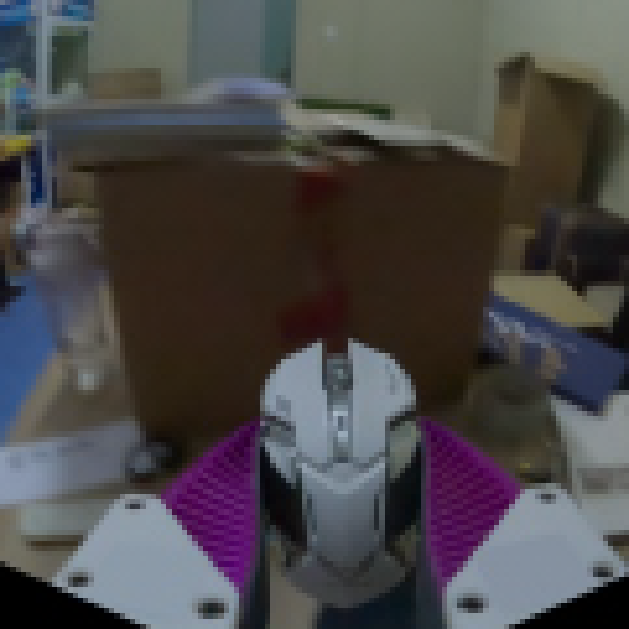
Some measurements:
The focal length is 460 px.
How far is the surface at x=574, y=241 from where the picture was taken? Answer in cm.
159.0 centimeters
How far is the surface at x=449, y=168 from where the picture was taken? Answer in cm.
40.6 centimeters
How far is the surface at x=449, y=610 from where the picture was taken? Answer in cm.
6.6 centimeters
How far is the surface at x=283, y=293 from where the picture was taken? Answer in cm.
42.8 centimeters
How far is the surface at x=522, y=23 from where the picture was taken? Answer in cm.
233.9 centimeters
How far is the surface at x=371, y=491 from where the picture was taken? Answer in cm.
12.0 centimeters
